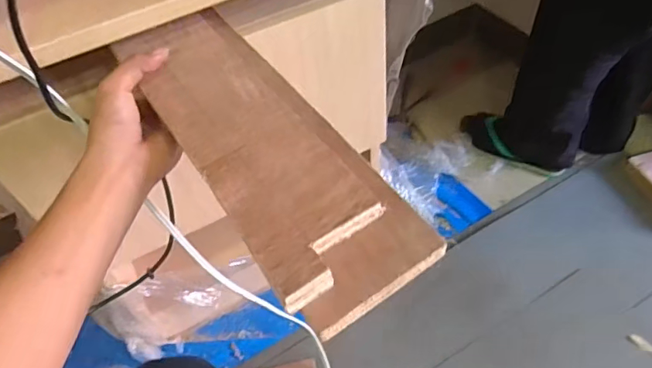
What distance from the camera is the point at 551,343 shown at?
83.4 centimetres

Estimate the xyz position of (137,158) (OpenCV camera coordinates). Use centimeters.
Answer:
(-16.6, -2.2, 43.9)

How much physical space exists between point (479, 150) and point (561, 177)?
185 mm

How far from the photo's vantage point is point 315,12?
1.986 ft

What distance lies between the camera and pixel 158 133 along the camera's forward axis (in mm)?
465

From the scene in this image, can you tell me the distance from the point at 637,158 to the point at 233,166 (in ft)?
3.232

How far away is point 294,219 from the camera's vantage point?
14.67 inches

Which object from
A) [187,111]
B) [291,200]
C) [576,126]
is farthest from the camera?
[576,126]

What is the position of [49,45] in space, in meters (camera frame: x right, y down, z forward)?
(-0.247, -0.123, 0.450)

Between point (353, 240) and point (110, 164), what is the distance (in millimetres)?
219

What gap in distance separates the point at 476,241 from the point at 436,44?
2.355 feet

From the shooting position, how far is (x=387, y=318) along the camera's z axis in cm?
84.5

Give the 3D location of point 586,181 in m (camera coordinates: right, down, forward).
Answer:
(0.559, -0.005, 1.020)

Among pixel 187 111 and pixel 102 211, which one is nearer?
pixel 102 211

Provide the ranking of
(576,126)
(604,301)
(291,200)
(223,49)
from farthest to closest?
(576,126)
(604,301)
(223,49)
(291,200)

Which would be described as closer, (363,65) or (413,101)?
(363,65)

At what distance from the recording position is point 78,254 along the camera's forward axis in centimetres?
38.9

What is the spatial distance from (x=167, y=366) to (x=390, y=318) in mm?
426

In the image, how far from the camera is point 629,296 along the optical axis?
2.790 ft

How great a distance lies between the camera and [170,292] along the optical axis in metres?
0.825

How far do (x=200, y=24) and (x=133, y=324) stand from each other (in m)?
0.536

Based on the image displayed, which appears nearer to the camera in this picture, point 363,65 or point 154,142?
point 154,142

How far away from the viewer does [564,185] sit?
101.9 centimetres
